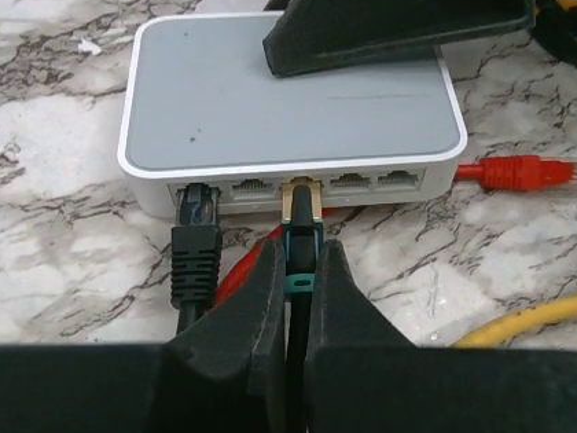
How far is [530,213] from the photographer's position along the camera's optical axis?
0.650 feet

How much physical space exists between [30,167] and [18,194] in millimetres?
10

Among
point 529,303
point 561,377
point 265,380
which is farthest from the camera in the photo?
point 529,303

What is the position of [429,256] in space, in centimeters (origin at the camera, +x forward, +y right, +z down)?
(18.4, 4.9, 1.4)

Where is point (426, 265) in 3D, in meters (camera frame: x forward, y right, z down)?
(0.182, 0.047, 0.017)

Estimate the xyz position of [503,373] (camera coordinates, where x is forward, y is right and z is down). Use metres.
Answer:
(0.032, 0.013, 0.010)

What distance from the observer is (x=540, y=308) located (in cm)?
17.3

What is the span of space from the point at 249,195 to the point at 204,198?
14 millimetres

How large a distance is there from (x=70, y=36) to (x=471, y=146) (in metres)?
0.161

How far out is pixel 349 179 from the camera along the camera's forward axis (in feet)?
0.545

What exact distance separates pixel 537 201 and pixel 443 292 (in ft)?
0.195

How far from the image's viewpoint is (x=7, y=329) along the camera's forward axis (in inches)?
6.10

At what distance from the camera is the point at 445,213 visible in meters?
0.193

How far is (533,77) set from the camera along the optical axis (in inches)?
9.23

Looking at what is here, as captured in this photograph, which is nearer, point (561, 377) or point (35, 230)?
point (561, 377)

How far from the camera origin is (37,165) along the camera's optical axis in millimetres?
179

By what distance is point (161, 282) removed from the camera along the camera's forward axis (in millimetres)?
167

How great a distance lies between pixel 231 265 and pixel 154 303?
2.5 cm

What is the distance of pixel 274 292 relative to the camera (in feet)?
0.345

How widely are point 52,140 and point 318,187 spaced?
3.64 inches

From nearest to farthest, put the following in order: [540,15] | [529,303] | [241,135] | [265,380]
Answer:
[265,380] → [241,135] → [529,303] → [540,15]

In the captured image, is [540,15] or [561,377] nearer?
[561,377]

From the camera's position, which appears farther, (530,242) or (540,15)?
(540,15)
